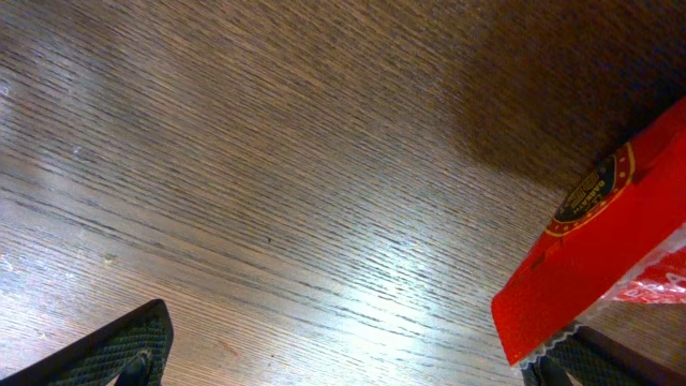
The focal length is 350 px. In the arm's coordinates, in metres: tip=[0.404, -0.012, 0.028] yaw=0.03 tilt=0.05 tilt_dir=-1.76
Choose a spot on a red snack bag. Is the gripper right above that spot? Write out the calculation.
Red snack bag: pixel (608, 251)
Where the gripper would land: (342, 237)
Offset right in the image ≈ 0.055 m
Offset up in the image ≈ 0.032 m, ignoring height (the point only appears below the landing spot because of the viewpoint)
Image right, in the arm's axes = (cos(yaw), sin(yaw)) = (cos(0.03), sin(0.03)) = (1.000, 0.030)
Image up, in the arm's axes = (-sin(yaw), cos(yaw)) = (-0.030, 1.000)
Move = offset right · image right + offset up · image up = 0.055 · (1.000, 0.030) + 0.032 · (-0.030, 1.000) = (0.054, 0.034) m
New position = tip + move = (0.404, -0.012) + (0.054, 0.034) = (0.458, 0.022) m
Distance to move = √(0.054² + 0.034²) = 0.064 m
Lined up (within 0.02 m)? 0.064 ≥ 0.02, so no
